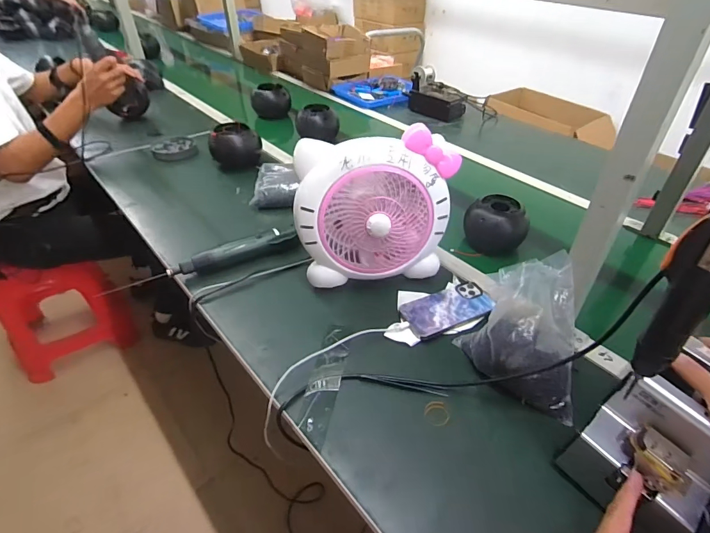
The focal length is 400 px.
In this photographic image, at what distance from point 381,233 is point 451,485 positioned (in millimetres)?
367

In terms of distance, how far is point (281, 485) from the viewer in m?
1.151

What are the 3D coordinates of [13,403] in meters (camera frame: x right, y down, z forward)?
(-1.155, 0.470, 1.499)

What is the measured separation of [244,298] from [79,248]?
2.777 feet

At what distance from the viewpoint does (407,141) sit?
0.623m

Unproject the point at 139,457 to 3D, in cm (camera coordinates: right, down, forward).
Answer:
(-63.7, 57.2, 127.2)

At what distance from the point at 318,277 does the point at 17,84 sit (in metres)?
1.307

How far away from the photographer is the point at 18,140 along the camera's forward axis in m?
1.073

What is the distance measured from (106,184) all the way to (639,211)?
1.310m

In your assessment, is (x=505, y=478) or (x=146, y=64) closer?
(x=505, y=478)

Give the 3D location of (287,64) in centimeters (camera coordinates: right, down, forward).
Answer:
(-29.4, -91.3, 185.5)

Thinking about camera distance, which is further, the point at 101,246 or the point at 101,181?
the point at 101,246

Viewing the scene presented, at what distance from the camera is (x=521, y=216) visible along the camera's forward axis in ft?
2.515

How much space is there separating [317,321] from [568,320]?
0.423 meters

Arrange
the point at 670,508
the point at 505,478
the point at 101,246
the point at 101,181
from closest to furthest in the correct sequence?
the point at 670,508 < the point at 505,478 < the point at 101,181 < the point at 101,246

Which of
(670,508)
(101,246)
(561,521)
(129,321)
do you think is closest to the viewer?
(670,508)

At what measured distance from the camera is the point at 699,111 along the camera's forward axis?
0.696m

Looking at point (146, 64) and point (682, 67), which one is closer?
point (682, 67)

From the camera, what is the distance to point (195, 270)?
2.469ft

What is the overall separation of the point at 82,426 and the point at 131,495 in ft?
1.096

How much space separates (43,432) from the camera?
53.75 inches

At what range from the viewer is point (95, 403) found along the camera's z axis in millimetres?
1453

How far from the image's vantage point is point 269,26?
1.941 metres
